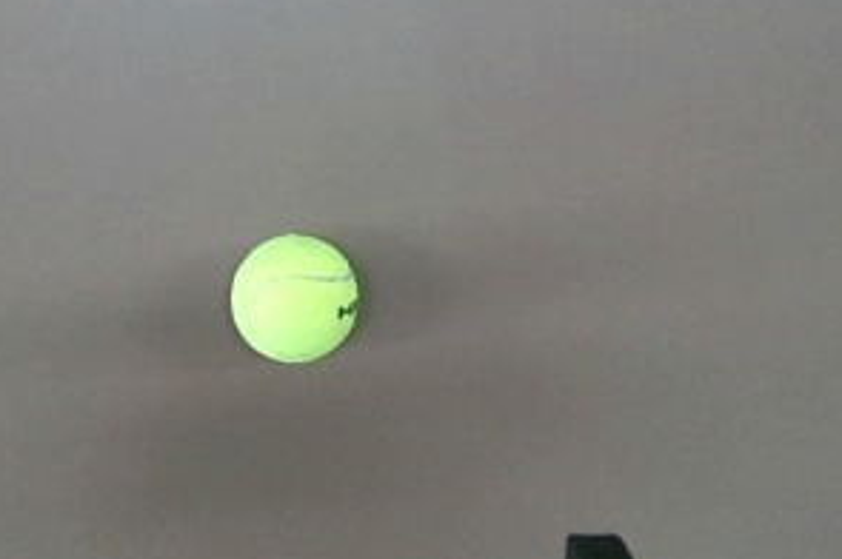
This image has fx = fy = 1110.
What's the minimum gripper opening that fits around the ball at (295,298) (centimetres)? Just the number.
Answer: 7
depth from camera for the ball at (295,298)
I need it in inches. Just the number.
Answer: 22
